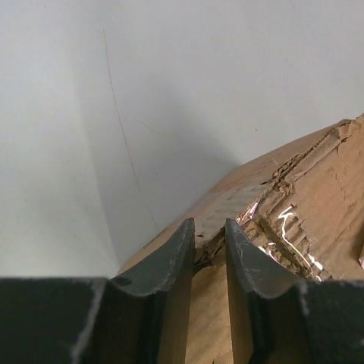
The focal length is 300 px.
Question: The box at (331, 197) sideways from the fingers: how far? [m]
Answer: 0.070 m right

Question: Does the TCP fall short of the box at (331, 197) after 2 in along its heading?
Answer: no

